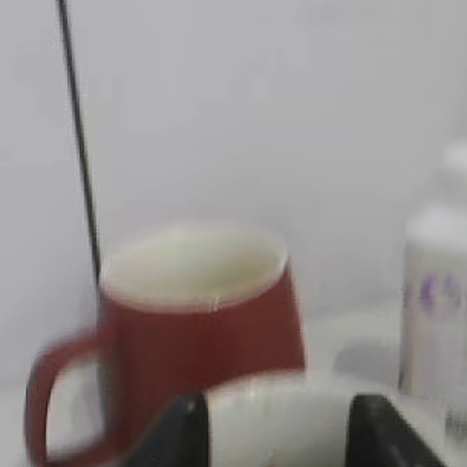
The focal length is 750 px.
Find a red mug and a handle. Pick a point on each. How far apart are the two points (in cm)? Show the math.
Red mug: pixel (199, 311), depth ~ 28.1 cm
Handle: pixel (66, 352), depth ~ 28.8 cm
Difference in the image plane ~ 5.4 cm
Depth difference = 28.8 - 28.1 = 0.7 cm
Total distance = sqrt(difference in the image plane**2 + depth difference**2) = sqrt(5.4**2 + 0.7**2) = 5.4 cm
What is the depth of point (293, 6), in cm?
37.9
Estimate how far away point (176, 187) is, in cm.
39.2
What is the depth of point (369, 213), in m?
0.440
